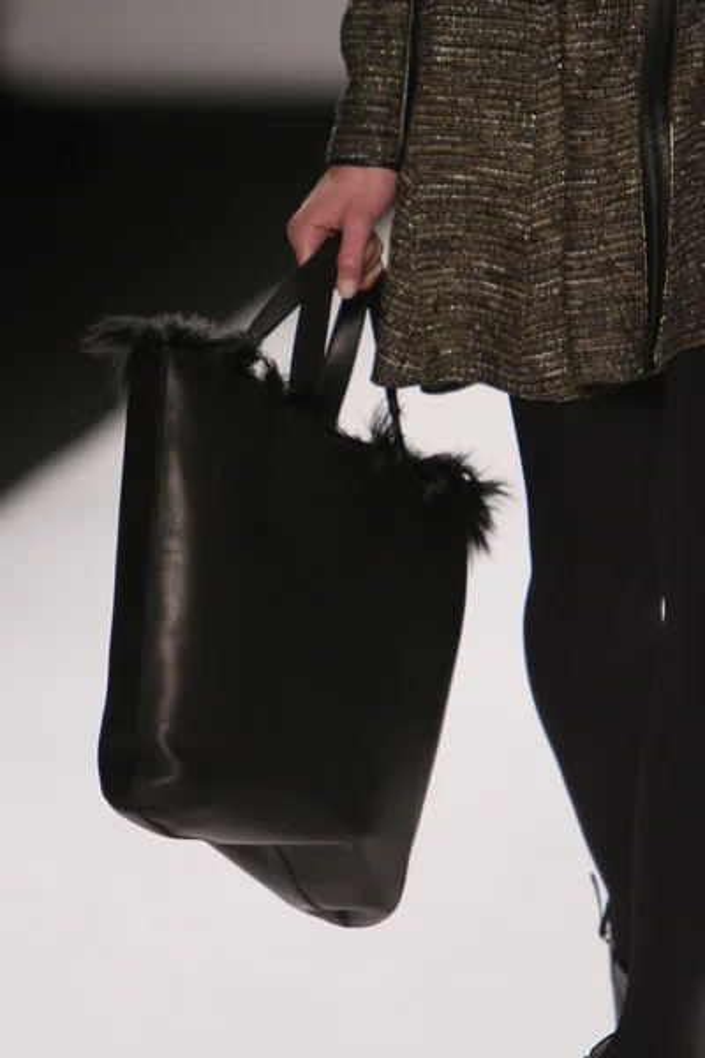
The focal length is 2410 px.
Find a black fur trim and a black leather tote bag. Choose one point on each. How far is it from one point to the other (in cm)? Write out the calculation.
Black fur trim: at (268, 372), depth ≈ 184.5 cm
Black leather tote bag: at (279, 600), depth ≈ 181.8 cm
Difference across the image ≈ 17.4 cm
Depth difference = 184.5 - 181.8 = 2.7 cm
Straight-line distance = sqrt(difference across the image^2 + depth difference^2) = sqrt(17.4^2 + 2.7^2) = 17.6 cm
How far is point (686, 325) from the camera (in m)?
1.768
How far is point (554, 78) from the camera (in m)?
1.852
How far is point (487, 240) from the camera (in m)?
1.899
